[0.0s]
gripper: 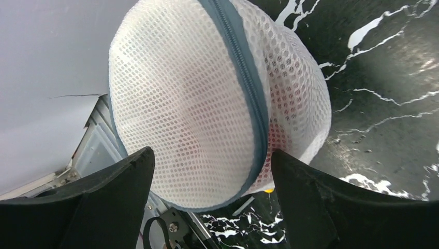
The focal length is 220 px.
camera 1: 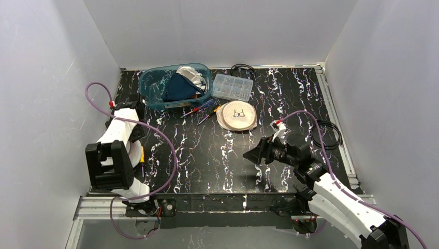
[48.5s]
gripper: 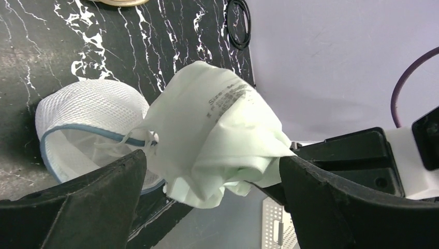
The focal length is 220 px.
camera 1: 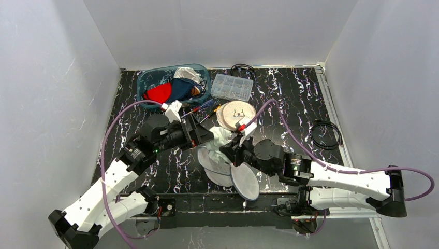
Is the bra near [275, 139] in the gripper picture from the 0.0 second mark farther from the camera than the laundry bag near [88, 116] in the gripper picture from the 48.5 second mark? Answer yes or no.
No
